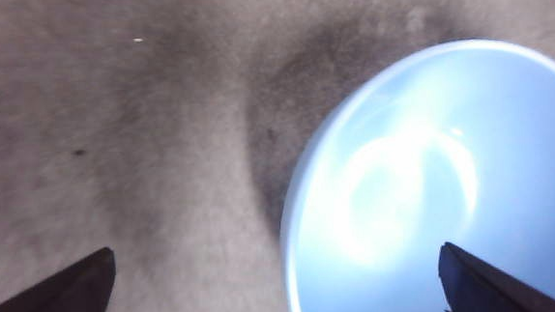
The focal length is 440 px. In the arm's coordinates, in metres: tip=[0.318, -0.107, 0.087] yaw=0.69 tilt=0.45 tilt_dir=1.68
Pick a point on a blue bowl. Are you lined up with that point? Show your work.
Blue bowl: at (455, 147)
Where the gripper would land: (243, 226)
Error right in the picture ≈ 0.094 m
Error up in the picture ≈ 0.032 m
Picture right, in the arm's axes = (cos(yaw), sin(yaw)) = (cos(0.69), sin(0.69)) = (0.771, 0.637)
Picture up, in the arm's axes = (-sin(yaw), cos(yaw)) = (-0.637, 0.771)
Move = error right × picture right + error up × picture up = 0.094 × (0.771, 0.637) + 0.032 × (-0.637, 0.771) = (0.052, 0.085) m
Goal = tip + move = (0.318, -0.107) + (0.052, 0.085) = (0.370, -0.022) m
Distance to move = √(0.052² + 0.085²) = 0.100 m
Lined up (within 0.02 m)? 0.100 ≥ 0.02, so no
